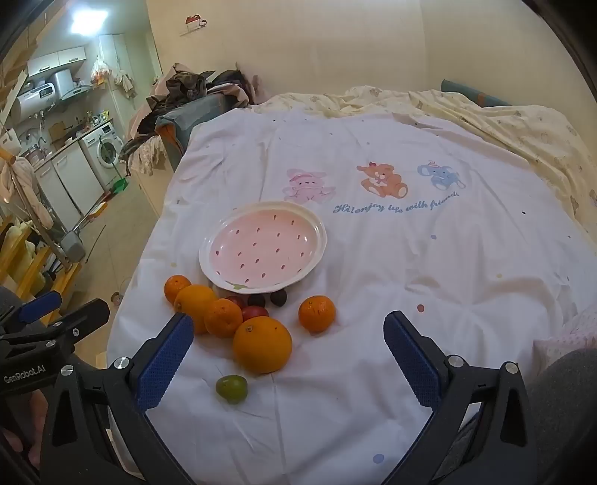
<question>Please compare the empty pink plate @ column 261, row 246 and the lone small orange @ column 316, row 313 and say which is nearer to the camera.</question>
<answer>The lone small orange.</answer>
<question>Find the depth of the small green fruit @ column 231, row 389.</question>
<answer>18.9 cm.</answer>
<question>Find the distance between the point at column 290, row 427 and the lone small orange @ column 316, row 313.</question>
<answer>12.7 cm.</answer>
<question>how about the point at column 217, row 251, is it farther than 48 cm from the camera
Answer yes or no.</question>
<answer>No.</answer>
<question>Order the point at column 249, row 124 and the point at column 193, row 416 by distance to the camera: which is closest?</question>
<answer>The point at column 193, row 416.</answer>
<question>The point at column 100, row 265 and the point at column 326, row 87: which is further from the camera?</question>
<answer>The point at column 326, row 87.</answer>
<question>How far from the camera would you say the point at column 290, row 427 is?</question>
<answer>16.9 cm.</answer>
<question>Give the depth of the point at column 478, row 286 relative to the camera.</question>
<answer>24.6 cm.</answer>
